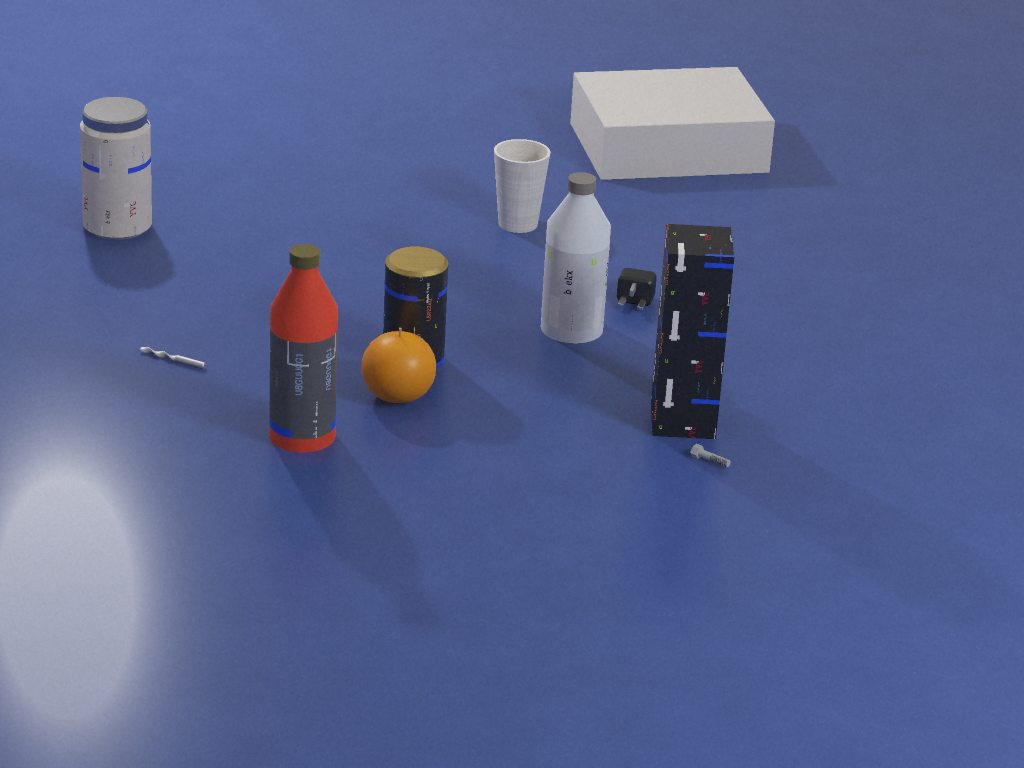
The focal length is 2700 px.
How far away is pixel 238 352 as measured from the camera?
2.878 metres

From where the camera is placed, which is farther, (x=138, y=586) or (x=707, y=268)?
(x=707, y=268)

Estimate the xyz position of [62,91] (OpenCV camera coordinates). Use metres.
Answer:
(-0.575, -0.374, 3.453)

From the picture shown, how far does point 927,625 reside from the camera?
2492 millimetres

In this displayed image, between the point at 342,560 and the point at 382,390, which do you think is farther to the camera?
the point at 382,390

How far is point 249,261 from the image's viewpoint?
306.5 cm

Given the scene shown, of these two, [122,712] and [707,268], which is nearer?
[122,712]

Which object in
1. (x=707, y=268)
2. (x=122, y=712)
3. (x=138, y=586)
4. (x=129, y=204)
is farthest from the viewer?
(x=129, y=204)

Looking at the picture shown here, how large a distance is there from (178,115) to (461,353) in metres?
0.695

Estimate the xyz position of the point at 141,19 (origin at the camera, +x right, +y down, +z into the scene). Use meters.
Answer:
(-0.505, -0.497, 3.677)

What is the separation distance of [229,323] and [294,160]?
429 millimetres

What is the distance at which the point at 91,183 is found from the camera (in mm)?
3062

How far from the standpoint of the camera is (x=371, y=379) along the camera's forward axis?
9.091 feet

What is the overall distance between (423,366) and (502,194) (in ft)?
1.428

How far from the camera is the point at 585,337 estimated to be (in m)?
2.934

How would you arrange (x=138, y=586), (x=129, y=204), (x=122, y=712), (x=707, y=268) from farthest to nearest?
1. (x=129, y=204)
2. (x=707, y=268)
3. (x=138, y=586)
4. (x=122, y=712)

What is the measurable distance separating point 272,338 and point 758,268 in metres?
0.695

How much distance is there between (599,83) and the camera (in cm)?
338.2

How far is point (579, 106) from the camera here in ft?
11.122

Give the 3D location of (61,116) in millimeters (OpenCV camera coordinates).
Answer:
(-565, -336, 3386)

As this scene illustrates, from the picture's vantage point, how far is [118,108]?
3053mm

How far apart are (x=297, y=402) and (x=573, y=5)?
1289 millimetres

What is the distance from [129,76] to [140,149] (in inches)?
18.99
